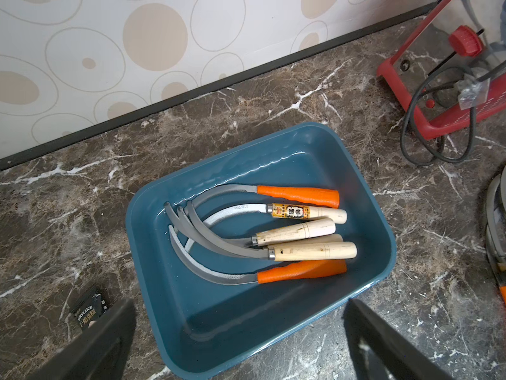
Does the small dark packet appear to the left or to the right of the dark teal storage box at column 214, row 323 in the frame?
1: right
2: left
2
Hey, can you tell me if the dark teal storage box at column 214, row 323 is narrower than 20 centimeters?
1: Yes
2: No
2
